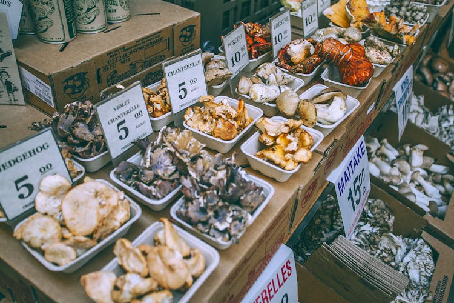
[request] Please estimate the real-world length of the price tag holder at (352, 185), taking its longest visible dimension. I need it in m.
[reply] About 0.215 m.
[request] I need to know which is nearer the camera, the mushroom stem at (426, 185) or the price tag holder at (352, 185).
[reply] The price tag holder.
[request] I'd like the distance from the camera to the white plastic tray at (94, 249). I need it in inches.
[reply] About 23.3 in.
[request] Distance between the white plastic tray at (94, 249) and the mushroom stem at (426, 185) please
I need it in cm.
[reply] About 99.7 cm.
